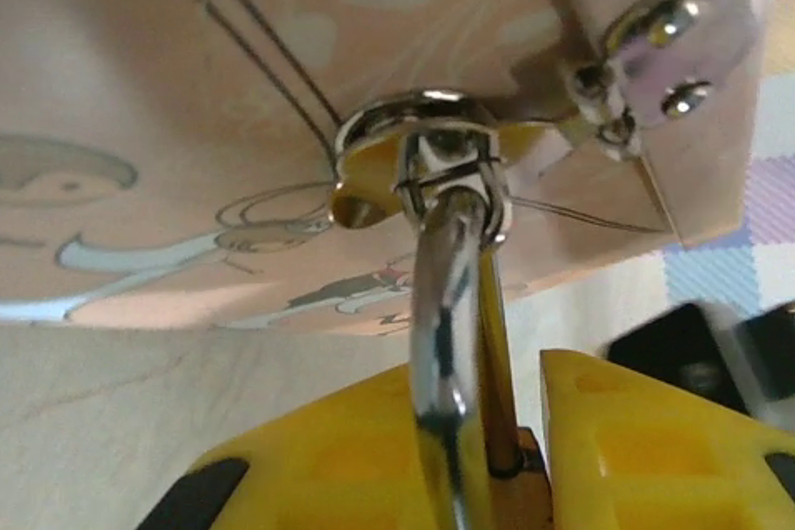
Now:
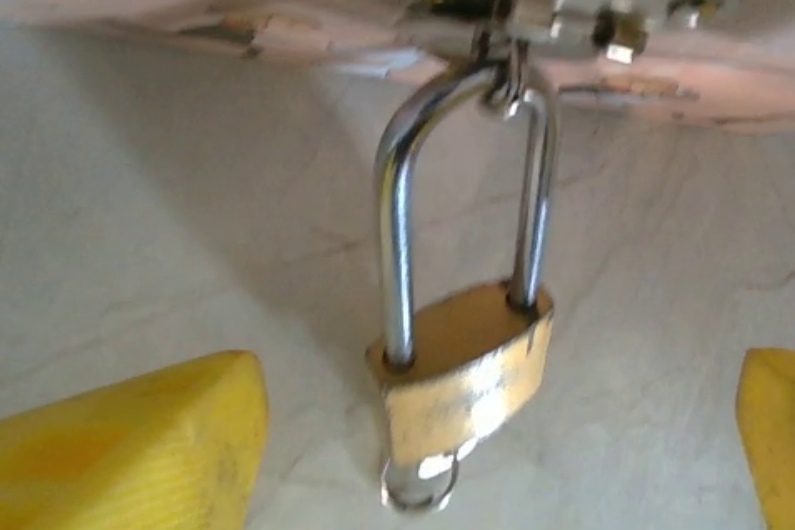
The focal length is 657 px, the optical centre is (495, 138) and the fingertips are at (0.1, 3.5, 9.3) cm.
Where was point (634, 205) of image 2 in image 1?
[205, 398]
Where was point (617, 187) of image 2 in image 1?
[190, 382]
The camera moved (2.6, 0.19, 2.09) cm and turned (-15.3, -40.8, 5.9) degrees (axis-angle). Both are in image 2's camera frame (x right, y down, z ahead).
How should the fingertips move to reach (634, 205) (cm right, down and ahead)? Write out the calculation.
In image 1: (205, 398)
Lens distortion: small
Without the rotation = (205, 398) rotated by (15.3, 40.8, -5.9) degrees = (717, 201)
Parallax in x = 717 - 634 = 83 px
Pixels from centre = 717 - 495 = 222 px
Depth = (focal length · move right - pixels from centre · move ahead) / parallax = (657 · 2.6 - 222 · 2.09) / 83 = (1708.2 - 463.98) / 83 = 1244.22 / 83 = 15.0 cm
Right of the camera = (x - centre x) · depth / focal length = (634 - 495) · 15.0 / 657 = 3.2 cm
Down from the camera = (y - centre y) · depth / focal length = (205 - 138) · 15.0 / 657 = 1.5 cm
From the fingertips = (right, down, depth) - fingertips = (3.2, 1.5, 15.0) - (0.1, 3.5, 9.3) = (3.1, -2.0, 5.7) cm
Between the fingers? no
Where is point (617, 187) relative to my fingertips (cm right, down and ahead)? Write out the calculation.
In image 1: (190, 382)
Lens distortion: small
Without the rotation = (190, 382) rotated by (15.3, 40.8, -5.9) degrees = (702, 186)
Parallax in x = 702 - 617 = 85 px
Pixels from centre = 702 - 495 = 207 px
Depth = (focal length · move right - pixels from centre · move ahead) / parallax = (657 · 2.6 - 207 · 2.09) / 85 = (1708.2 - 432.63) / 85 = 1275.57 / 85 = 15.0 cm
Right of the camera = (x - centre x) · depth / focal length = (617 - 495) · 15.0 / 657 = 2.8 cm
Down from the camera = (y - centre y) · depth / focal length = (187 - 138) · 15.0 / 657 = 1.1 cm
From the fingertips = (right, down, depth) - fingertips = (2.8, 1.1, 15.0) - (0.1, 3.5, 9.3) = (2.7, -2.4, 5.7) cm
Between the fingers? no
